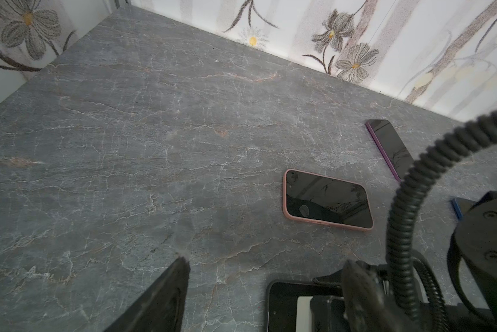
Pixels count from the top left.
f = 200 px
> Compared with 18 cm, is the phone @ (322, 200) narrower?
Yes
> Given the location of the pink case @ (285, 212), what camera-frame translation (left/right, up/down, forward/back) would bring the phone @ (322, 200) to it? (in centimetres)
5.9 left, then 1.1 down, then 2.5 back
